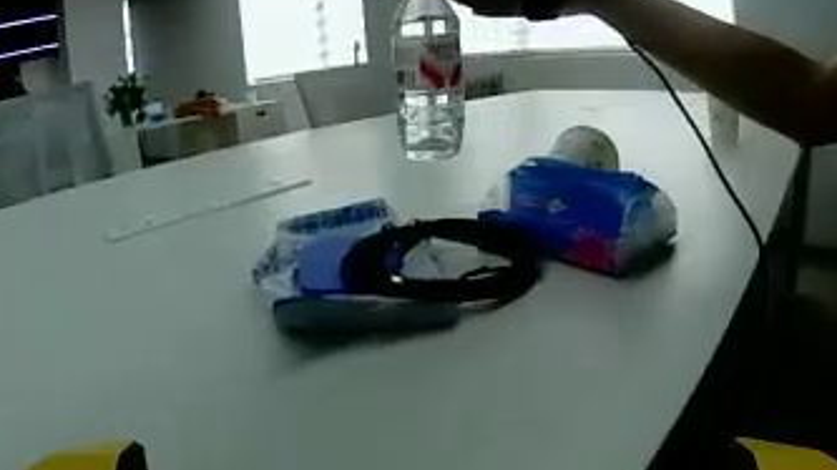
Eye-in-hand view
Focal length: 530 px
Quick one: in the image, is the blue tissue pack right of the pale strip or left of it? Return JSON. Answer: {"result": "right"}
The pale strip is where the blue tissue pack needs to go. Does it have to move closer to the camera or farther from the camera? Return JSON. Answer: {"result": "farther"}
